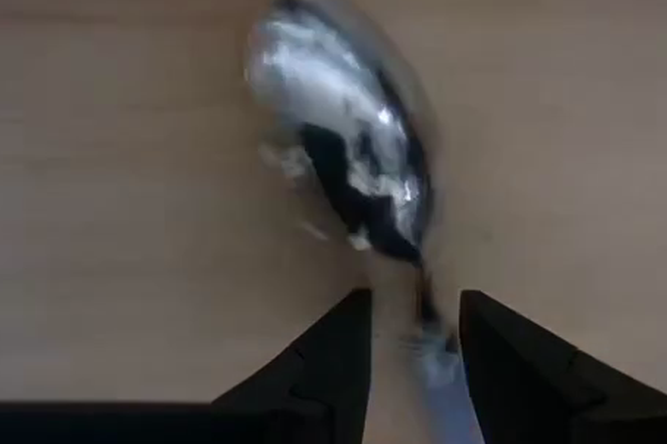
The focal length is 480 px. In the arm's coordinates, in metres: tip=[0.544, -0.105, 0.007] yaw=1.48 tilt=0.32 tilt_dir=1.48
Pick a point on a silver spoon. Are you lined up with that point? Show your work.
Silver spoon: pixel (345, 125)
Where the gripper would land: (412, 301)
Gap right in the picture ≈ -0.018 m
Gap up in the picture ≈ 0.045 m
Picture right, in the arm's axes = (cos(yaw), sin(yaw)) = (cos(1.48), sin(1.48)) = (0.091, 0.996)
Picture up, in the arm's axes = (-sin(yaw), cos(yaw)) = (-0.996, 0.091)
Move = gap right · picture right + gap up · picture up = -0.018 · (0.091, 0.996) + 0.045 · (-0.996, 0.091) = (-0.046, -0.014) m
New position = tip + move = (0.544, -0.105) + (-0.046, -0.014) = (0.498, -0.119) m
Length of the move = √((-0.046)² + (-0.014)²) = 0.048 m
Lined up (within 0.02 m)? 0.048 ≥ 0.02, so no
